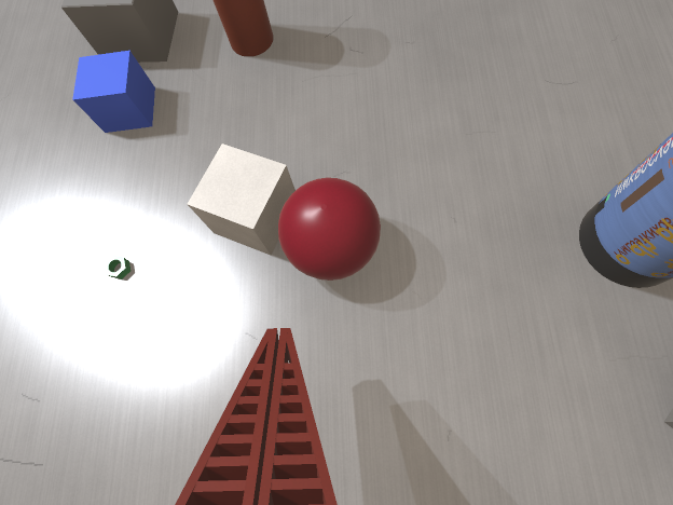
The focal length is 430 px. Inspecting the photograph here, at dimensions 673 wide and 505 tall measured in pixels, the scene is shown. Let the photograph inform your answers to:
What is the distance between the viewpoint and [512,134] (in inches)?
8.35

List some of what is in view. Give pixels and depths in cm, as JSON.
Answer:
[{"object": "block", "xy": [243, 198], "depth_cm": 17.7}, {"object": "ball", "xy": [329, 229], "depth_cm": 15.8}, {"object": "nut", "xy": [112, 265], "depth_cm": 20.3}]

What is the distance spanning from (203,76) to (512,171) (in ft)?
0.574

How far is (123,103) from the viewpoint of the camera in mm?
214

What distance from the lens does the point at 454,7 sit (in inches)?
9.59

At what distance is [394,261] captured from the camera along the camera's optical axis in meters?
0.195

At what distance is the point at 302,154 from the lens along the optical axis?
0.218 m

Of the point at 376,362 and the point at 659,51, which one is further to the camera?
the point at 659,51

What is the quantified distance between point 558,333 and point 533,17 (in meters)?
0.174

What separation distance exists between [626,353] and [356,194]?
0.416 feet

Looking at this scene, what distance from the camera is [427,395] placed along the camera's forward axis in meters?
0.174

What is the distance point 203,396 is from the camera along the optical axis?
0.181m

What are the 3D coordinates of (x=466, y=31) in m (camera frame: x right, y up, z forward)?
(0.072, 0.122, 0.237)

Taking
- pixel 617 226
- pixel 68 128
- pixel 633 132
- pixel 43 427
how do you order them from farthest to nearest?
pixel 68 128
pixel 633 132
pixel 43 427
pixel 617 226

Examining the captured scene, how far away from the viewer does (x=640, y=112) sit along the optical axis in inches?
8.27

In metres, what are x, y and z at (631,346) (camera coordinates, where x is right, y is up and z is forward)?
(0.120, -0.038, 0.174)

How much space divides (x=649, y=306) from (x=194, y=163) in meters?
0.220

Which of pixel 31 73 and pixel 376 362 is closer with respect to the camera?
pixel 376 362
